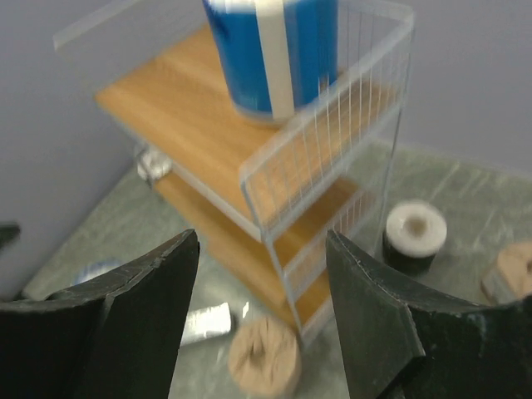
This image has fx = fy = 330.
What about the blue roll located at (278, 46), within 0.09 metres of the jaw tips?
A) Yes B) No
B) No

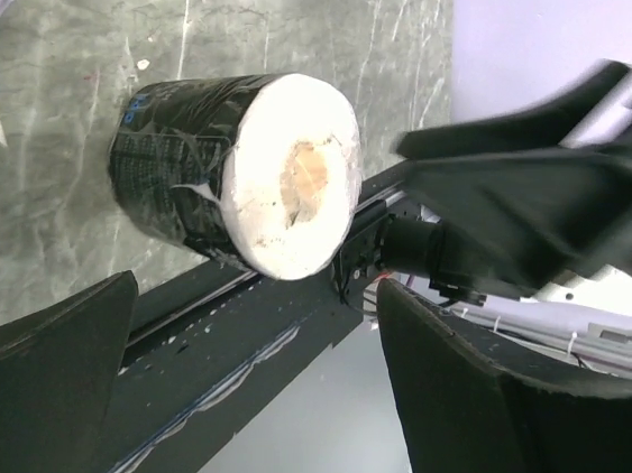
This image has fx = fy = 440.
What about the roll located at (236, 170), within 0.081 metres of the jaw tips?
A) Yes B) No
A) Yes

